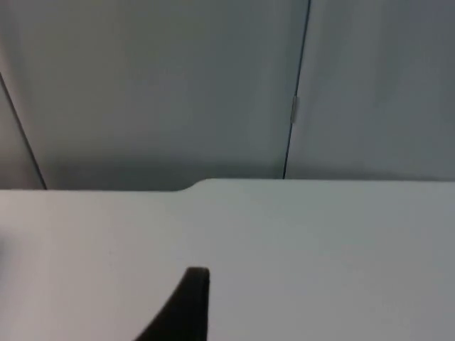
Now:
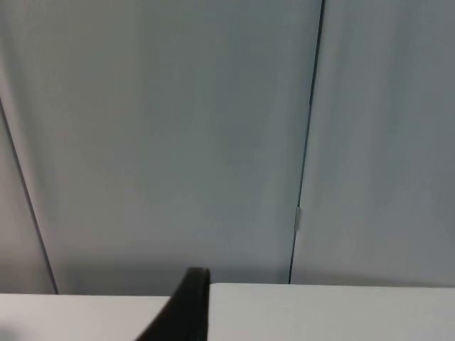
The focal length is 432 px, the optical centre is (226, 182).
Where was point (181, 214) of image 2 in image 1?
[170, 106]
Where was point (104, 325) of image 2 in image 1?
[96, 218]
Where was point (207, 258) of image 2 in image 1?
[199, 153]
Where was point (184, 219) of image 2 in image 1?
[173, 111]
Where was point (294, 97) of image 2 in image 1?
out of view
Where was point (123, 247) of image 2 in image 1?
[111, 142]
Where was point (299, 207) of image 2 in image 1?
[296, 95]
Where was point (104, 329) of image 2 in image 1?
[96, 223]
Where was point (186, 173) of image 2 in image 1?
[174, 58]
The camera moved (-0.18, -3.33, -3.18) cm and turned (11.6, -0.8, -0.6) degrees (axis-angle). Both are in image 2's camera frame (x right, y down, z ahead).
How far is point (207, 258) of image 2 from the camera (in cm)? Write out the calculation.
Same point in image 1: (199, 153)
Lens distortion: small
Corrected for the turn = (199, 153) rotated by (-11.6, 0.8, 0.6) degrees = (205, 241)
Shift in y = 241 - 258 = -17 px
Pixels from centre = 241 - 182 = 59 px
Depth = (focal length * move down - pixels from centre * move ahead) / shift = (432 * (-3.33) - 59 * (-3.18)) / (-17) = (-1438.56 - (-187.62)) / (-17) = -1250.94 / (-17) = 73.6 cm
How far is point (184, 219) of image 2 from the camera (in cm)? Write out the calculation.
Same point in image 1: (173, 111)
Lens distortion: small
Corrected for the turn = (173, 111) rotated by (-11.6, 0.8, 0.6) degrees = (180, 199)
Shift in y = 199 - 219 = -20 px
Pixels from centre = 199 - 182 = 17 px
Depth = (focal length * move down - pixels from centre * move ahead) / shift = (432 * (-3.33) - 17 * (-3.18)) / (-20) = (-1438.56 - (-54.06)) / (-20) = -1384.5 / (-20) = 69.2 cm
